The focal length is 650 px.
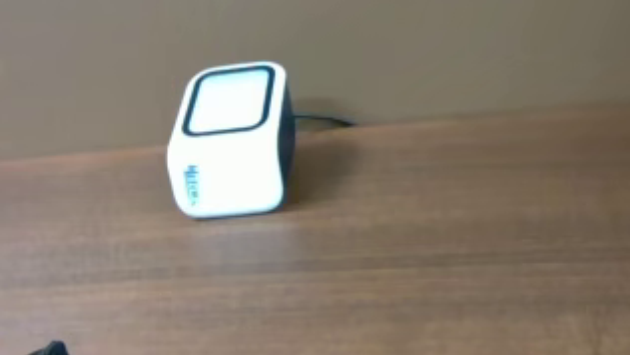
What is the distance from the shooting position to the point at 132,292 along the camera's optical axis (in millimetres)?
466

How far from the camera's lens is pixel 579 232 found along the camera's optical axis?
42.1 centimetres

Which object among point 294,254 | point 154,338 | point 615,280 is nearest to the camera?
point 615,280

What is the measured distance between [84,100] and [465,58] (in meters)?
0.390

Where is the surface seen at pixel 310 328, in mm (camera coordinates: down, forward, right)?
(89, 393, -2)

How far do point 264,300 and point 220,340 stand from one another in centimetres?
4.0

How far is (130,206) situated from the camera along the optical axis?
58.2 centimetres

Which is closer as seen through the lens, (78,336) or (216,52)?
(78,336)

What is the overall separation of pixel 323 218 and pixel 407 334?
150 mm

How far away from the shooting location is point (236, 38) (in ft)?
2.055

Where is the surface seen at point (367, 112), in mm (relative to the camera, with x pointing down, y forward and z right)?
(-65, 639, 54)

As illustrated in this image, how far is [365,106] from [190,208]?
0.672ft

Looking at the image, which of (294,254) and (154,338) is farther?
(294,254)

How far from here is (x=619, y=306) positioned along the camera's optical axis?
35.4 centimetres

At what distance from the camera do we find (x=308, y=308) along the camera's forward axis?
0.411 meters

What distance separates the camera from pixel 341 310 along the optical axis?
402 mm

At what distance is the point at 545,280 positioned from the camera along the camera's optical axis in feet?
1.267

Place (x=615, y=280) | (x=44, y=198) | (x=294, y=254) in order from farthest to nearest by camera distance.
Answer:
(x=44, y=198) → (x=294, y=254) → (x=615, y=280)

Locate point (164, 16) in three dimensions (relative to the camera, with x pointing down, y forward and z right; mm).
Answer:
(-153, 629, -141)

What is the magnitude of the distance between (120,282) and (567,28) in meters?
0.427

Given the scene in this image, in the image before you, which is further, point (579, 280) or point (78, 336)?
point (78, 336)

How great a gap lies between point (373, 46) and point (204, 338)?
1.048ft

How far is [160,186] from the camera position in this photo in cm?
60.7
